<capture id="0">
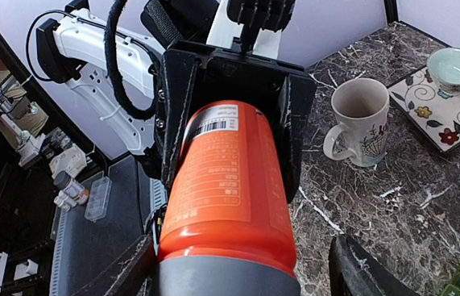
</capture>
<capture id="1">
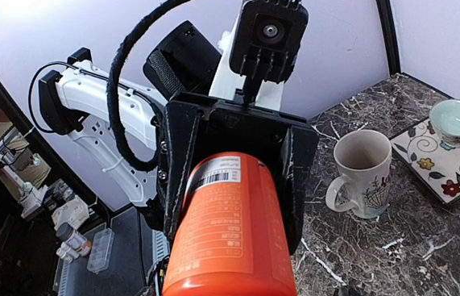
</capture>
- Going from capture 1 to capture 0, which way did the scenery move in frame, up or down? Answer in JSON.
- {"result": "up"}
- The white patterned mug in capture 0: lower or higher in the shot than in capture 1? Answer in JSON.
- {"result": "higher"}
